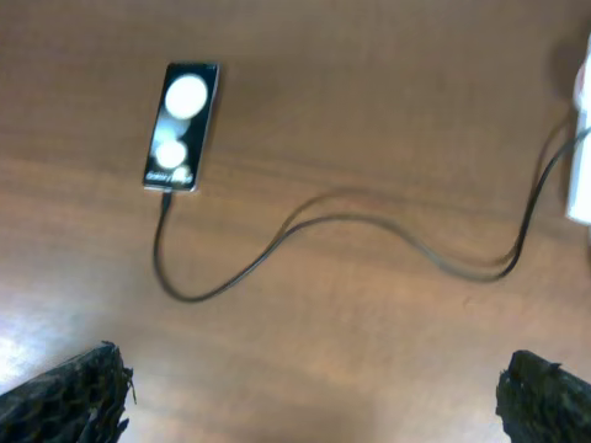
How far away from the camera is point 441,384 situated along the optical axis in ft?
1.231

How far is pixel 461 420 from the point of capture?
1.199ft

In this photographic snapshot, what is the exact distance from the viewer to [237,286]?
44.3 cm

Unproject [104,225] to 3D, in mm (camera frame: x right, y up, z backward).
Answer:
(-233, -5, -500)

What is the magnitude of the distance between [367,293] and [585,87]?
0.929 ft

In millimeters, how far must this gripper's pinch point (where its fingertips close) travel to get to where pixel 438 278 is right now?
332

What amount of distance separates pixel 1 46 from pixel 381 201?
0.602 metres

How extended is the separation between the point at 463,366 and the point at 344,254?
15.9 cm

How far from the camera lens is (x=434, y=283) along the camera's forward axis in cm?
39.5

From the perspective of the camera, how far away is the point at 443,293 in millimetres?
391

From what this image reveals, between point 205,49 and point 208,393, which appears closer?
point 208,393

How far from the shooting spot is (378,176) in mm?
431

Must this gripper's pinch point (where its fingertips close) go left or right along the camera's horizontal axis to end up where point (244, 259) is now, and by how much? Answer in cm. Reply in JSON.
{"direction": "left", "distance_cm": 6.1}

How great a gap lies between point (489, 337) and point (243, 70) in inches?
16.19

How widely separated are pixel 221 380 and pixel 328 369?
11.5 centimetres

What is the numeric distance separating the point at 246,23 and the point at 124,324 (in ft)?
1.302

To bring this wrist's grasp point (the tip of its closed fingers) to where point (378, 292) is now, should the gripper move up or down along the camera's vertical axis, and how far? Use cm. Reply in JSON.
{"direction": "down", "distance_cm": 3.8}

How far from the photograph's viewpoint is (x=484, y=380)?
0.367 metres

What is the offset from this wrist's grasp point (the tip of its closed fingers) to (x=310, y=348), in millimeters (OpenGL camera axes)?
(11, -96, -316)

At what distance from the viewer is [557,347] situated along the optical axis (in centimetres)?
35.8

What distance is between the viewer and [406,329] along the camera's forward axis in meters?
0.393

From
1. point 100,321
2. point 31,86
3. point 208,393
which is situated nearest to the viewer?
point 208,393

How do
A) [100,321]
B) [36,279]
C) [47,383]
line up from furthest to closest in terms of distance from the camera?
[36,279], [100,321], [47,383]

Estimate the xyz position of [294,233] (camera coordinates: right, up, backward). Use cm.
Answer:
(0.0, -1.3, -44.0)

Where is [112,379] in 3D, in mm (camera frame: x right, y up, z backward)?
(-41, -36, -92)

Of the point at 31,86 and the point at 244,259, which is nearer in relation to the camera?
the point at 244,259

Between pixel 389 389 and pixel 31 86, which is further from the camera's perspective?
pixel 31 86
